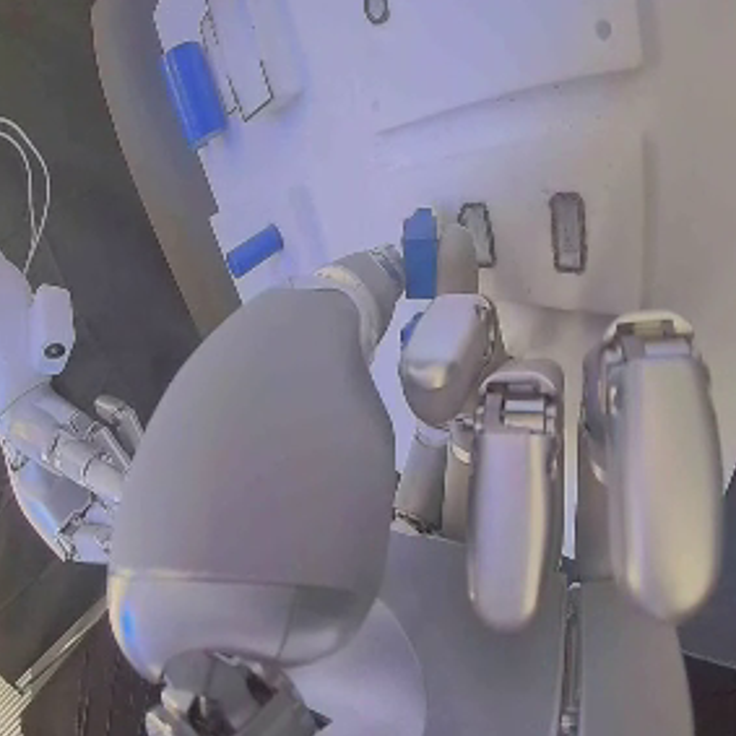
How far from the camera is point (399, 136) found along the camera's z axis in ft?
0.455

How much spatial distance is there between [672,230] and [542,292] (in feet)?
0.171

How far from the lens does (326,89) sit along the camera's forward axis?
0.492 ft

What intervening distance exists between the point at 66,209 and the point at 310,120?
99.2 cm

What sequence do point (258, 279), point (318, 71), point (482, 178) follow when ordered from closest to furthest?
point (482, 178), point (318, 71), point (258, 279)

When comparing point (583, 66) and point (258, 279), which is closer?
point (583, 66)

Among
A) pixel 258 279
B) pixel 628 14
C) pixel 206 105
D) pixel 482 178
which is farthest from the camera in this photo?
pixel 258 279

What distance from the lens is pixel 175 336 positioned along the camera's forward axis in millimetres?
1018

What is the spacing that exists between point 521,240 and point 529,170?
22 millimetres

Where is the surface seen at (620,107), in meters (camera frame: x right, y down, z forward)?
(0.076, -0.061, 0.078)

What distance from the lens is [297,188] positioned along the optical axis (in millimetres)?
203

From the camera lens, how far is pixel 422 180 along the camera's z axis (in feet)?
0.456

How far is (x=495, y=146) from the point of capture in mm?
111

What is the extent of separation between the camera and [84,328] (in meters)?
0.807

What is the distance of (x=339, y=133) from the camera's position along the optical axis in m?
0.160

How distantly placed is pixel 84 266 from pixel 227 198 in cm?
84.0

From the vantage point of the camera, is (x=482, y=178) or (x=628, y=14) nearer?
(x=628, y=14)

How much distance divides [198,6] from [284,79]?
120 mm

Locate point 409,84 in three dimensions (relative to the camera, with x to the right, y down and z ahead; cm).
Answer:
(1.6, -8.7, 11.6)

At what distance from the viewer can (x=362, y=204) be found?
17.3cm

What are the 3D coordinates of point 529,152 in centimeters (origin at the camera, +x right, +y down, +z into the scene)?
(5.4, -5.7, 10.1)

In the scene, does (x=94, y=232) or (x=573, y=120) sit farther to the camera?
(x=94, y=232)

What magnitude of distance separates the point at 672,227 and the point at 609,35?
5.2 centimetres
